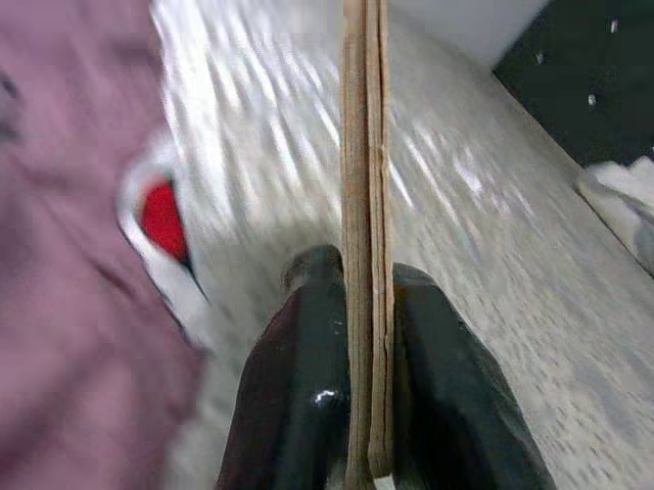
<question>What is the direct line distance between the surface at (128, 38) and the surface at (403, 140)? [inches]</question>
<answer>Just about 13.0in.</answer>
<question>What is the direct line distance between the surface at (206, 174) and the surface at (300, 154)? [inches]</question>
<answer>Just about 4.2in.</answer>
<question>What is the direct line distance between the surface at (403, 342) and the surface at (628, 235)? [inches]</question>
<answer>Just about 39.4in.</answer>
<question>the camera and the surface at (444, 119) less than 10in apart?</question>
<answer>Nope</answer>
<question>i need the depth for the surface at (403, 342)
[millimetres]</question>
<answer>Maybe 66mm.</answer>
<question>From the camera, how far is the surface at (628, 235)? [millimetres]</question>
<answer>That's 858mm.</answer>
